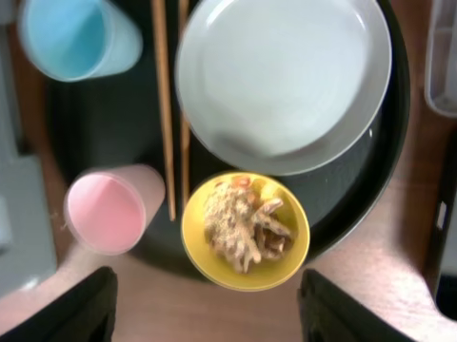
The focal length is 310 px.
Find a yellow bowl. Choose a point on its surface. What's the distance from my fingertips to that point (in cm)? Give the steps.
Where the fingertips would meet: pixel (205, 283), depth: about 9.5 cm
Yellow bowl: pixel (268, 274), depth: about 30.7 cm
Ahead = object depth - fingertip depth = 30.7 - 9.5 = 21.2 cm
Right of the fingertips: about 6.3 cm
Down from the fingertips: about 6.8 cm
Straight-line distance = sqrt(ahead^2 + right^2 + down^2) = sqrt(21.2^2 + 6.3^2 + 6.8^2) = 23.1 cm
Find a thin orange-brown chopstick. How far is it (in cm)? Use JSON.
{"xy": [158, 37], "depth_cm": 31.0}
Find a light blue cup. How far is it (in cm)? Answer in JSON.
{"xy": [80, 36], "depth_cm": 27.4}
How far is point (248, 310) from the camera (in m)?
0.369
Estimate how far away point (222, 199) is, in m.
0.326
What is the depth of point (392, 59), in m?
0.263
